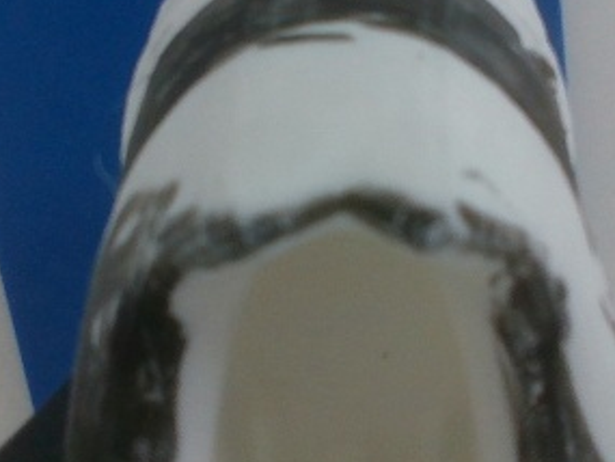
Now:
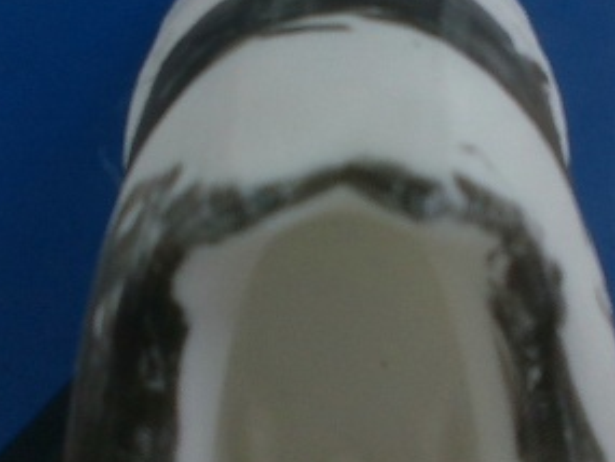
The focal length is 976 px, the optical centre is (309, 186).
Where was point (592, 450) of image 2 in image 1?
on the gripper
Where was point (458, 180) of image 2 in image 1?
moved
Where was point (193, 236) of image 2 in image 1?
moved
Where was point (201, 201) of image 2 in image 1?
moved
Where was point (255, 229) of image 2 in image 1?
moved
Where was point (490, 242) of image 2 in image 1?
moved
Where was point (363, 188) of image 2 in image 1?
moved
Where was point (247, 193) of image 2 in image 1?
moved
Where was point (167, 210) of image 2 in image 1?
moved
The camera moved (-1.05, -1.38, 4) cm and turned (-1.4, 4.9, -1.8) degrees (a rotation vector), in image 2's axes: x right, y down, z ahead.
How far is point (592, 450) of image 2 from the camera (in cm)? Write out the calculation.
In image 1: it moves with the camera, so can't triangulate
Depth ~ 9.7 cm
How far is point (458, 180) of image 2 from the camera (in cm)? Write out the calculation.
In image 1: it moved, so can't triangulate
Depth ~ 8.4 cm
